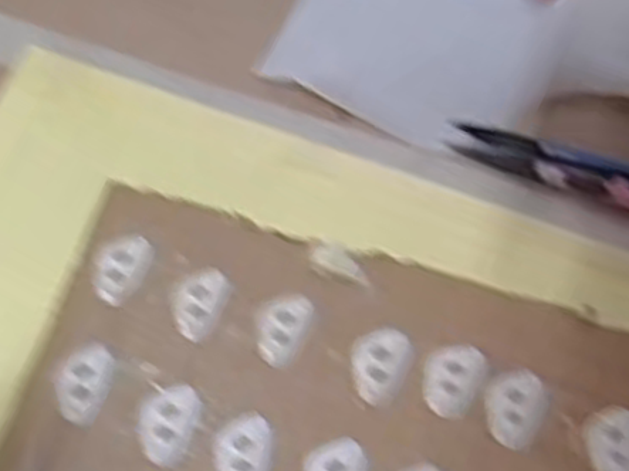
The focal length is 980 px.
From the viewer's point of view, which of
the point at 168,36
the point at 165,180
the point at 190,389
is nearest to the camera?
the point at 190,389

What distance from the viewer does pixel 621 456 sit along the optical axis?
12.99 inches

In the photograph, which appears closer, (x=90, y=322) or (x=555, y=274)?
(x=90, y=322)

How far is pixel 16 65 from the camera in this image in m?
0.376

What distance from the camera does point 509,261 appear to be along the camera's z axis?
1.182ft

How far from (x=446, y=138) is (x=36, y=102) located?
0.524ft

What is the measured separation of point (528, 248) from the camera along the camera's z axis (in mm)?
365

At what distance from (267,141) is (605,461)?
158 millimetres

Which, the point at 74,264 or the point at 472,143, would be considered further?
the point at 472,143

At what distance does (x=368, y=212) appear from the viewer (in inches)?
14.32

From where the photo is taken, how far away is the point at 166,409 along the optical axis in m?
0.316

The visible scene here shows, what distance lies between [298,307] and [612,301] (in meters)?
0.111

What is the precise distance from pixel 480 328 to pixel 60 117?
0.568 ft

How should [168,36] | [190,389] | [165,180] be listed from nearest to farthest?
1. [190,389]
2. [165,180]
3. [168,36]

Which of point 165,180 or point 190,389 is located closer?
point 190,389

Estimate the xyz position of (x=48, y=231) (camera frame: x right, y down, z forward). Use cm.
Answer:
(-9.5, -0.1, 34.1)

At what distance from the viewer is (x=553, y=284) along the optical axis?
0.357 meters

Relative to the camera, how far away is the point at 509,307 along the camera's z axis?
351 mm

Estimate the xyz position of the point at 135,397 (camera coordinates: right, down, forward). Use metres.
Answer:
(-0.059, 0.053, 0.318)

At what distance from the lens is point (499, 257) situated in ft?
1.184

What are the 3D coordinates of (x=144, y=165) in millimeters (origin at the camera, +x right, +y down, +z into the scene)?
(-64, -26, 358)

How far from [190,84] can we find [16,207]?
87 mm
